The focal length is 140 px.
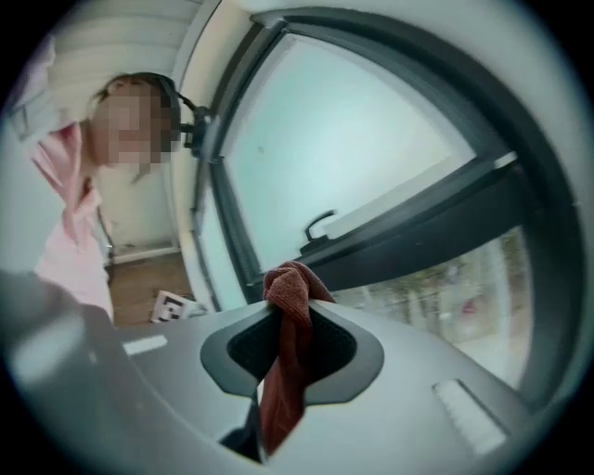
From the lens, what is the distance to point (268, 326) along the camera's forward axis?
73 mm

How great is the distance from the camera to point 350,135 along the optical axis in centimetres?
27.5

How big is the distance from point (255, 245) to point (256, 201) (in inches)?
8.49

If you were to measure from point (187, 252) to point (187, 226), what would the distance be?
2.112ft

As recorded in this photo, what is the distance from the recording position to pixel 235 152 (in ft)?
2.219

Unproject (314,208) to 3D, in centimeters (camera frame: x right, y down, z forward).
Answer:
(4.9, -6.5, 38.6)

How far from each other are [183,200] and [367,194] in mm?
2220

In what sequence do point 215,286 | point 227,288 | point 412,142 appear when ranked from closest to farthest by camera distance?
1. point 412,142
2. point 227,288
3. point 215,286

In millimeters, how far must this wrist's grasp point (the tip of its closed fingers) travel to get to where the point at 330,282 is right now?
226

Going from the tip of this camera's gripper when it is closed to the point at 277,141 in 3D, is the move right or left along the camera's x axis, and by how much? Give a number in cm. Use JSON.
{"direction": "left", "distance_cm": 6.1}

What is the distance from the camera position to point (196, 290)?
236.4 cm

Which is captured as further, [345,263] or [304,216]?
[304,216]

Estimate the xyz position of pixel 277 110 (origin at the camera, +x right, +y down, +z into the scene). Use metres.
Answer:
(-0.070, -0.433, 0.409)

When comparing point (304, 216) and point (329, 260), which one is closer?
point (329, 260)

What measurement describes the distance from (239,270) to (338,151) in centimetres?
62.3

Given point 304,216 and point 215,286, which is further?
point 215,286

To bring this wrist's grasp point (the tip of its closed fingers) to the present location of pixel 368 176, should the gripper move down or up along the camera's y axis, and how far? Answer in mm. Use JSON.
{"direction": "up", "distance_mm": 170}

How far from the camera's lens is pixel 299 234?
1.461 ft

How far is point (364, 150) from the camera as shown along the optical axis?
26.3cm

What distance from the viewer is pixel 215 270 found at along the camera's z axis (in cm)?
161.5

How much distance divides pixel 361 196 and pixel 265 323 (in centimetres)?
30.0

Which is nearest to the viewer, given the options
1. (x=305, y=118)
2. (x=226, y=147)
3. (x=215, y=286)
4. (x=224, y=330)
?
(x=224, y=330)

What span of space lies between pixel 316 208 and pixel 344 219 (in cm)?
9.0

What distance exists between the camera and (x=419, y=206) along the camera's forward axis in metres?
0.159

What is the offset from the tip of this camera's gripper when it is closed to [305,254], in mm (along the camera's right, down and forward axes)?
(30, 6, 250)

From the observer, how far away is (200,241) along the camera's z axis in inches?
81.90

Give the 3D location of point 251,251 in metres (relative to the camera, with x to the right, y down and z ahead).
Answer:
(-0.221, 0.098, 0.657)
